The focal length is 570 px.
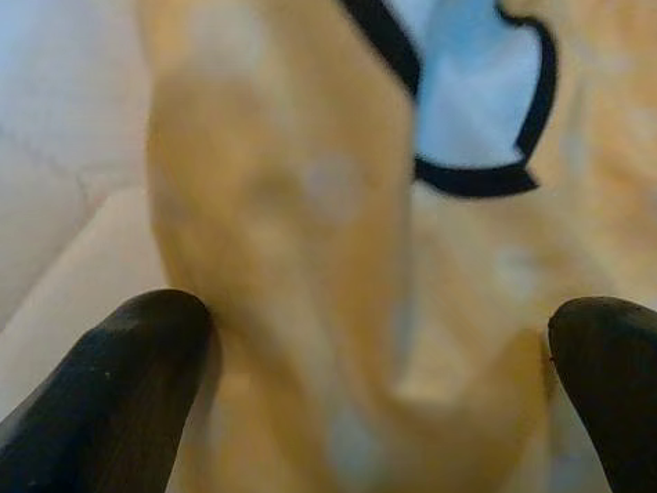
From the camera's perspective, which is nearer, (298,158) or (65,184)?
(298,158)

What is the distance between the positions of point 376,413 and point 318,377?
1.1 centimetres

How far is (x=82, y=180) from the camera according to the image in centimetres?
13.9

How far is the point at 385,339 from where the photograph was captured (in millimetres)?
91

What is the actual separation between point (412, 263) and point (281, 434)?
0.04 metres

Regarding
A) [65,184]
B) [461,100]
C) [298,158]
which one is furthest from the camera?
[65,184]

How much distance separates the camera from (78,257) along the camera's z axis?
5.16 inches

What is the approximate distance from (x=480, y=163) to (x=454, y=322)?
0.109 feet

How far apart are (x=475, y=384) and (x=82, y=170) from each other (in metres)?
0.11

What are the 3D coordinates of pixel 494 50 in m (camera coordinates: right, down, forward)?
(0.038, -0.044, 0.126)

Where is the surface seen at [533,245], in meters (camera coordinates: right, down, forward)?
(0.041, 0.000, 0.110)

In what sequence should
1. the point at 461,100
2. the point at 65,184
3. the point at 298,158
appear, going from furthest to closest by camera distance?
the point at 65,184
the point at 461,100
the point at 298,158

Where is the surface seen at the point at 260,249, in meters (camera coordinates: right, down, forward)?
(-0.011, 0.001, 0.091)

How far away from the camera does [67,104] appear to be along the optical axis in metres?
0.15

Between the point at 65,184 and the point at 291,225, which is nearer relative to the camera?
the point at 291,225

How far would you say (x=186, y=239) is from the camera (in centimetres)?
10.0

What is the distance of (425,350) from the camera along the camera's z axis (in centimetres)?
9.6

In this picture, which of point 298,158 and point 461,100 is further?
point 461,100

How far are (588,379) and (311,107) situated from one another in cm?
6.2

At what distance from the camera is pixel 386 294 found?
0.09 meters

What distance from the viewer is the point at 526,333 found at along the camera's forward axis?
0.10 meters

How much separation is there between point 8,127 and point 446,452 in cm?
12.9

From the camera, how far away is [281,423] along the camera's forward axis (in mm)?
93
